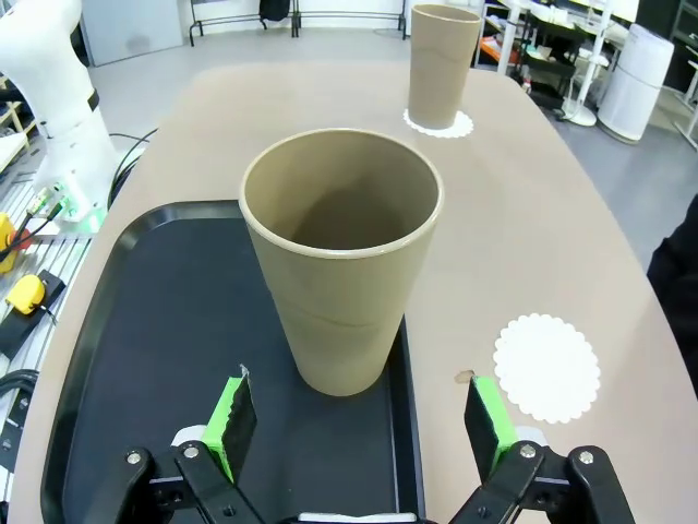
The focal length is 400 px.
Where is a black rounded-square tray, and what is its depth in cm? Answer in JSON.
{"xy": [182, 311], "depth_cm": 30.4}
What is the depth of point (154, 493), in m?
0.08
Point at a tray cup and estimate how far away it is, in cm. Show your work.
Location: (340, 204)
Edges: (287, 342), (365, 131)
Size in pixels = sqrt((365 - 287)^2 + (342 - 131)^2) = 225 px
Physical size ≈ 12.1 cm
Depth = focal length * physical size / size in pixels = 400 * 12.1 / 225 = 21.5 cm
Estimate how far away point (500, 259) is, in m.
0.35
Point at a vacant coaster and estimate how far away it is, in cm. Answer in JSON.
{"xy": [549, 371], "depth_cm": 28.1}
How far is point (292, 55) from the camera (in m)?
2.81
